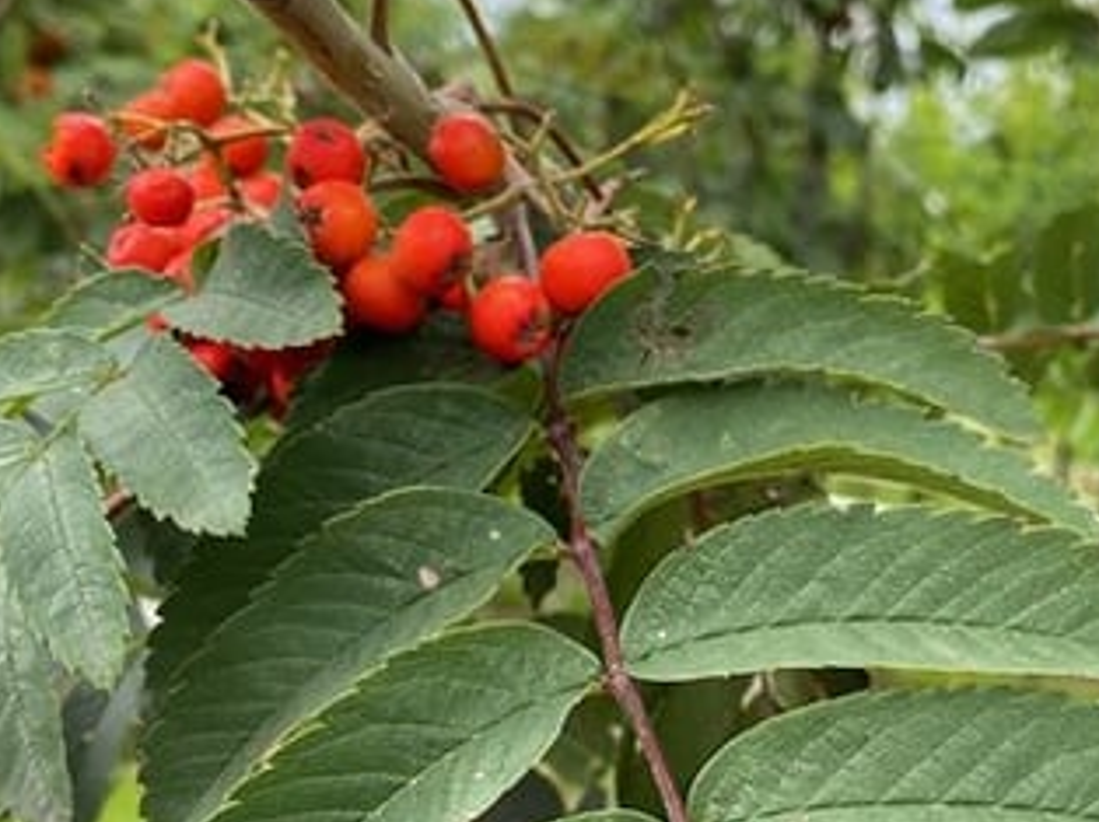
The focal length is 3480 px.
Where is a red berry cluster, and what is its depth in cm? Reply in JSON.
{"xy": [330, 218], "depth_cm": 37.2}
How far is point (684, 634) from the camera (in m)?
0.34
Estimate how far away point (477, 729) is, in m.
0.33
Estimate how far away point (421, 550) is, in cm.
35.3
